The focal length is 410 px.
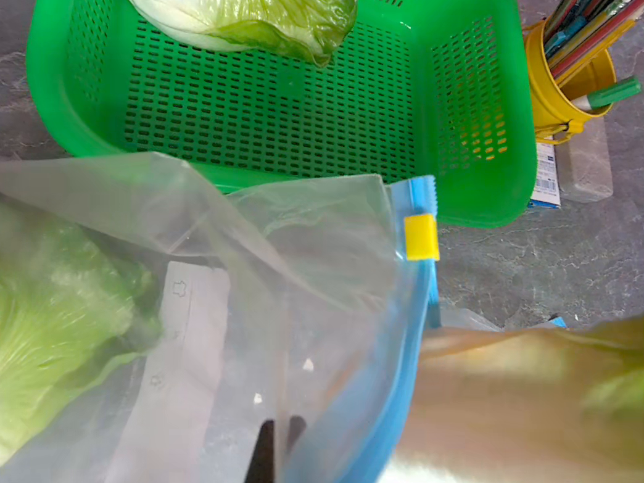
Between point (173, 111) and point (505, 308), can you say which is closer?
point (173, 111)

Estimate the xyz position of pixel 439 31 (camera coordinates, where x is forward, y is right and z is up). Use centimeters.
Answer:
(43.4, 12.2, 20.8)

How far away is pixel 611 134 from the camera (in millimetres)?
587

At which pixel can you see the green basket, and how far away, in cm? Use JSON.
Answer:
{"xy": [483, 93], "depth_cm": 39.2}

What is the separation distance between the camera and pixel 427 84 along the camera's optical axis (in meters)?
0.443

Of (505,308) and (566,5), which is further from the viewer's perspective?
(505,308)

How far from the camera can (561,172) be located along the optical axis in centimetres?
49.7

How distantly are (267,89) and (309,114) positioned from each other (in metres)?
0.045

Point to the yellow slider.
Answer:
(421, 236)

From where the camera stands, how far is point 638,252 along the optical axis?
1.869 feet

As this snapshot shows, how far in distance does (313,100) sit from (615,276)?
1.391 feet

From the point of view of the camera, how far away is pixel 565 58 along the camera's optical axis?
0.362m

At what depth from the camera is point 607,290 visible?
1.742ft

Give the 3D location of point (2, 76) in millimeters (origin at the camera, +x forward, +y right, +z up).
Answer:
(278, -237, 115)

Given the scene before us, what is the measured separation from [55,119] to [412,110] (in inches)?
13.33

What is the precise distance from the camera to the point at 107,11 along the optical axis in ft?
0.955

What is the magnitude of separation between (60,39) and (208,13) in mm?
112

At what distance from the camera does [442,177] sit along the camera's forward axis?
0.421 m

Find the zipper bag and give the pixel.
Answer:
(54,234)

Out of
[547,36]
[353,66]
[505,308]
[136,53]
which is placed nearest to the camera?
[136,53]
